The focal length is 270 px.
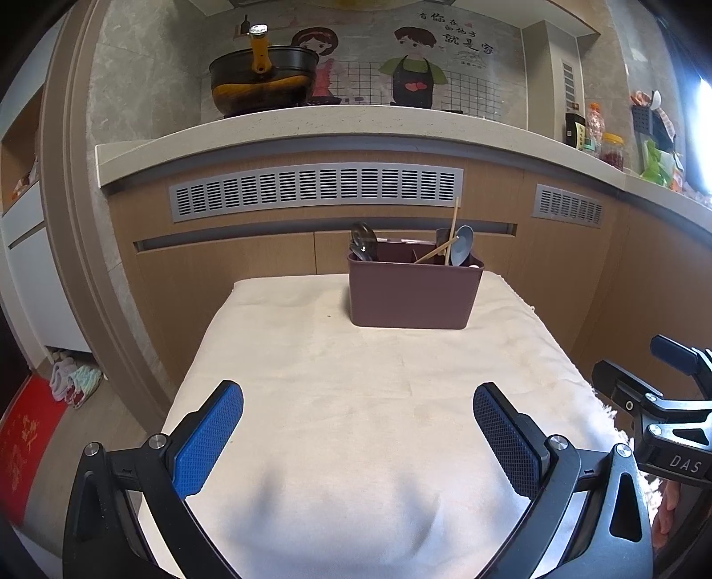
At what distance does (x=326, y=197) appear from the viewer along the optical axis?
1.556 feet

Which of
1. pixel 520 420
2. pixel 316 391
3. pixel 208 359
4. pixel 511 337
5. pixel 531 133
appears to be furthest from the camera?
pixel 531 133

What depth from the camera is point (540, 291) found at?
0.61 meters

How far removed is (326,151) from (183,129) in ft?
2.29

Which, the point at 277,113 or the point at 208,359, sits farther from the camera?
the point at 277,113

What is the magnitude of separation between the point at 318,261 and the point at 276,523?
1.503 feet

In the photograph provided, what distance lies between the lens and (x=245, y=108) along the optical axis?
52.1cm

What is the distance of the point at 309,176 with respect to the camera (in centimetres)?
45.2

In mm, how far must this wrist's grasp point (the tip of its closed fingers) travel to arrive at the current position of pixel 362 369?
200

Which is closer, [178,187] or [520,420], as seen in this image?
[520,420]

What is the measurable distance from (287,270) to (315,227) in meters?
0.10

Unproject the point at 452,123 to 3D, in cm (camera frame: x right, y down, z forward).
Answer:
(17.0, -31.7, 39.2)

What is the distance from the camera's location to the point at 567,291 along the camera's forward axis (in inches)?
24.33

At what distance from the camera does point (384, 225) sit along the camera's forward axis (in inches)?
20.31

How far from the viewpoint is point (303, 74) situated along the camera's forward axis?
50.2 centimetres

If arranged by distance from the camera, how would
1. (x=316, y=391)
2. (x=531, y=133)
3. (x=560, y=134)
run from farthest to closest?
(x=560, y=134)
(x=531, y=133)
(x=316, y=391)

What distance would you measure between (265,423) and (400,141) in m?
0.48

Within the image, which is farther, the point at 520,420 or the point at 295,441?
the point at 295,441

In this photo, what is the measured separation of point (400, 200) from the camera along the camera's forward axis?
1.593 ft

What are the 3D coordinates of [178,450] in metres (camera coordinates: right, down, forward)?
(-0.055, 0.046, 0.061)

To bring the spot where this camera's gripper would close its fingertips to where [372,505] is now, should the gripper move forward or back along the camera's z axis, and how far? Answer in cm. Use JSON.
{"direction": "forward", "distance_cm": 5.1}

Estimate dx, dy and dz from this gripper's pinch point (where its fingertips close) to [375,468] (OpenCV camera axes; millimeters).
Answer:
(17, 116, 83)

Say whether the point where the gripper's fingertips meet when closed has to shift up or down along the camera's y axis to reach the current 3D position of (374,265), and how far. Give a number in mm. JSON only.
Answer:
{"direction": "up", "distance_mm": 80}

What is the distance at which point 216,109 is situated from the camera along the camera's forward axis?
0.77 m

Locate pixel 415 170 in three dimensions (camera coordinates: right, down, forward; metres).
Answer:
(0.108, -0.241, 0.458)

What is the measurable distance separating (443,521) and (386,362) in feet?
0.67

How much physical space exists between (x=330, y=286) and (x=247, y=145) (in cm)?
31.2
